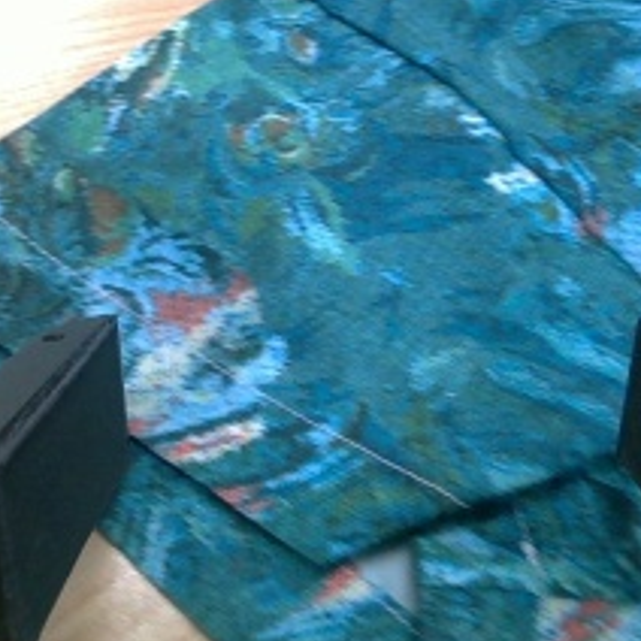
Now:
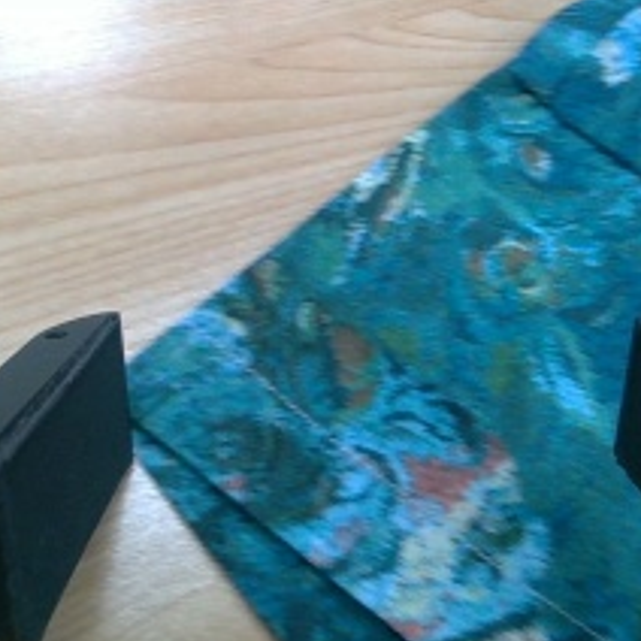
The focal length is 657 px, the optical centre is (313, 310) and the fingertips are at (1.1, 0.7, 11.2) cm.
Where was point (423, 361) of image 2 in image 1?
[177, 215]
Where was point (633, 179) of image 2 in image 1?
[387, 54]
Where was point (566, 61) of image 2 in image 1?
out of view
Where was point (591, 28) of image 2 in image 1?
out of view
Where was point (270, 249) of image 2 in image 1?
[28, 121]
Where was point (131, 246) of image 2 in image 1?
out of view
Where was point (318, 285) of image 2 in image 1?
[77, 153]
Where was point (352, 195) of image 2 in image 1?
[111, 75]
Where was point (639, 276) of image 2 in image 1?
[391, 135]
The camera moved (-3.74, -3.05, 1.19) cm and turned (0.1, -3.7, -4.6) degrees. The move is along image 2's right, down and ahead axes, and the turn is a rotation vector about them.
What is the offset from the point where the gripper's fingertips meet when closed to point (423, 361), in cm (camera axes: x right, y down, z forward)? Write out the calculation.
Match in image 1: (177, 215)
Lens distortion: small
Without the rotation = (177, 215) rotated by (-0.1, 3.7, 4.6) degrees = (229, 208)
Disparity in x = 229 - 423 = -194 px
Pixels from centre = 229 - 313 = -84 px
Depth = (focal length * move right - pixels from centre * move ahead) / disparity = (657 * (-3.74) - (-84) * 1.19) / (-194) = (-2457.18 - (-99.96)) / (-194) = -2357.22 / (-194) = 12.2 cm
Right of the camera = (x - centre x) * depth / focal length = (423 - 313) * 12.2 / 657 = 2.0 cm
Down from the camera = (y - centre y) * depth / focal length = (361 - 310) * 12.2 / 657 = 0.9 cm
From the fingertips = (right, down, depth) - fingertips = (2.0, 0.9, 12.2) - (1.1, 0.7, 11.2) = (0.9, 0.2, 1.0) cm
Between the fingers? maybe
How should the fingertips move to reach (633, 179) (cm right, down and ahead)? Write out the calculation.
Match in image 1: (387, 54)
Lens distortion: small
Without the rotation = (387, 54) rotated by (-0.1, 3.7, 4.6) degrees = (451, 61)
Disparity in x = 451 - 633 = -182 px
Pixels from centre = 451 - 313 = 138 px
Depth = (focal length * move right - pixels from centre * move ahead) / disparity = (657 * (-3.74) - 138 * 1.19) / (-182) = (-2457.18 - 164.22) / (-182) = -2621.4 / (-182) = 14.4 cm
Right of the camera = (x - centre x) * depth / focal length = (633 - 313) * 14.4 / 657 = 7.0 cm
Down from the camera = (y - centre y) * depth / focal length = (179 - 310) * 14.4 / 657 = -2.9 cm
From the fingertips = (right, down, depth) - fingertips = (7.0, -2.9, 14.4) - (1.1, 0.7, 11.2) = (5.9, -3.6, 3.2) cm
Between the fingers? no
